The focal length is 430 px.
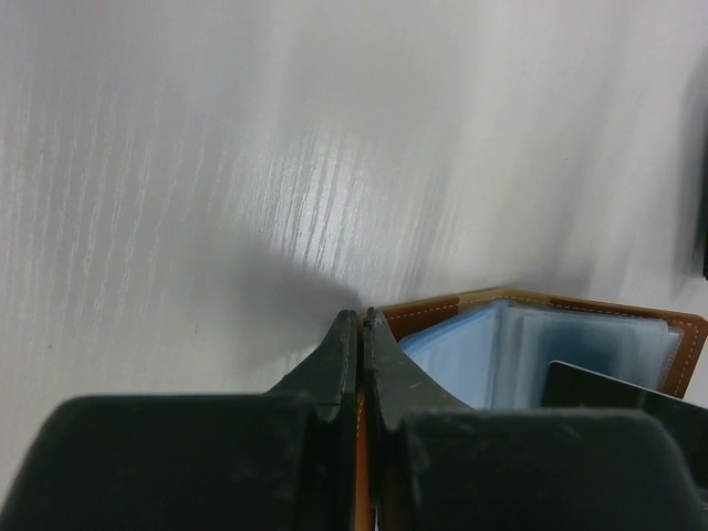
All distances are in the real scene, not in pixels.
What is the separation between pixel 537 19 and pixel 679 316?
0.407ft

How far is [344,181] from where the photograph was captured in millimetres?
135

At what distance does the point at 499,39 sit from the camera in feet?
0.48

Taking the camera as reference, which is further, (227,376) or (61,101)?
(227,376)

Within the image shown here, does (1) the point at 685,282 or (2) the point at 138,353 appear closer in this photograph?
(2) the point at 138,353

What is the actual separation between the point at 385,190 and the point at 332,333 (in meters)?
0.05

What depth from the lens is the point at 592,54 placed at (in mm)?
167

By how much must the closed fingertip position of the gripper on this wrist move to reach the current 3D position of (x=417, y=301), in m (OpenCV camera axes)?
(0.021, -0.006, 0.012)

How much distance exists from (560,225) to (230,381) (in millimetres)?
148

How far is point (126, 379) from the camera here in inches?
4.81

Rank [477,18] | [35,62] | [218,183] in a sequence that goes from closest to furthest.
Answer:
[35,62] → [218,183] → [477,18]

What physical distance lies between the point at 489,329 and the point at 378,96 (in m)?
0.10

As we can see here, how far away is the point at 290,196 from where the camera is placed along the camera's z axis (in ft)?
0.42

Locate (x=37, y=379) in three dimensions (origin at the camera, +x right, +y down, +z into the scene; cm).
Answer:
(-8.4, 3.0, 11.2)

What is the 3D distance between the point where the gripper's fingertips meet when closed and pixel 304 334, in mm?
20

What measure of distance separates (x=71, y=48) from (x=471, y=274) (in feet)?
0.47

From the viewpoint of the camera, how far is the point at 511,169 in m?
0.17

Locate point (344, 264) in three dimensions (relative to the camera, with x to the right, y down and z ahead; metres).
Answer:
(-0.005, 0.000, 0.144)

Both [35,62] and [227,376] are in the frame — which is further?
[227,376]

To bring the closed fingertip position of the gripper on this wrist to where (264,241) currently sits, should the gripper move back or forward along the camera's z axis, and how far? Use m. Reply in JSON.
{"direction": "back", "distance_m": 0.020}

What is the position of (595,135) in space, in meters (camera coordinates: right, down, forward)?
(0.100, -0.055, 0.181)

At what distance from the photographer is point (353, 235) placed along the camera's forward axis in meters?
0.14

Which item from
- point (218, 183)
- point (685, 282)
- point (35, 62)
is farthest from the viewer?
point (685, 282)

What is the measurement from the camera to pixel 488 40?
5.66 inches

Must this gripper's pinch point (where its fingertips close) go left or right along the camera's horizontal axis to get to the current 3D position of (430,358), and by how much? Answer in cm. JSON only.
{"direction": "right", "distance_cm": 2.4}

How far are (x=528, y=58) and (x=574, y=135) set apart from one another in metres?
0.04

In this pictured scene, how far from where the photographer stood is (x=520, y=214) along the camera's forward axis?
0.571 feet
